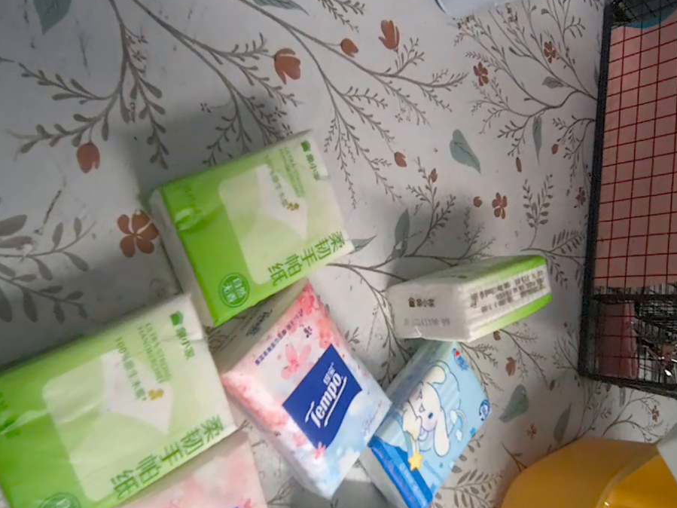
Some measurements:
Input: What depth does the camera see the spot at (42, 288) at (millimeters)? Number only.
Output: 178
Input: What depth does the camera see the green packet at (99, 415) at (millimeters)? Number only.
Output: 158
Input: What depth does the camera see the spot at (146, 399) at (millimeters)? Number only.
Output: 167
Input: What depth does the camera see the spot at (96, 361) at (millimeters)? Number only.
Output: 159
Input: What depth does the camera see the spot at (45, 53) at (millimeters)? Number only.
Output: 184
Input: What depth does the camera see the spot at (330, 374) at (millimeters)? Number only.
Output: 214
